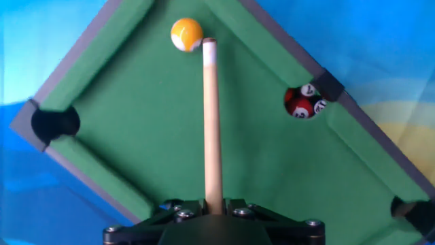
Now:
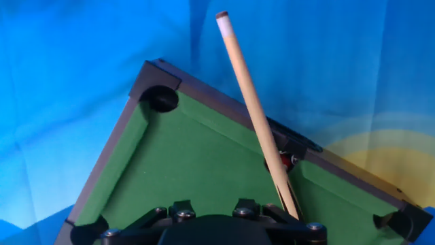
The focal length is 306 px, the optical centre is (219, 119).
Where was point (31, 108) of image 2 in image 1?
out of view
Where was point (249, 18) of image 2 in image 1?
out of view
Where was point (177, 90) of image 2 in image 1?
out of view
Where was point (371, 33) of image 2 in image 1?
out of view
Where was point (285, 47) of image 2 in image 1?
out of view
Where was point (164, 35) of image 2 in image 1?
out of view
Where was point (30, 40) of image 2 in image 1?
out of view
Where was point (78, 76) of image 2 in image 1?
out of view
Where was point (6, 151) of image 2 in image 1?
out of view
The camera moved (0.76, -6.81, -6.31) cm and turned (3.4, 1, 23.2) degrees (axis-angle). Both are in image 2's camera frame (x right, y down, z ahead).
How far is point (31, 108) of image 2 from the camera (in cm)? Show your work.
Match in image 1: out of view, so can't triangulate
Estimated depth ≈ 37.6 cm
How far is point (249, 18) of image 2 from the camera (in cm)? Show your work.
Match in image 1: out of view, so can't triangulate
Estimated depth ≈ 35.3 cm
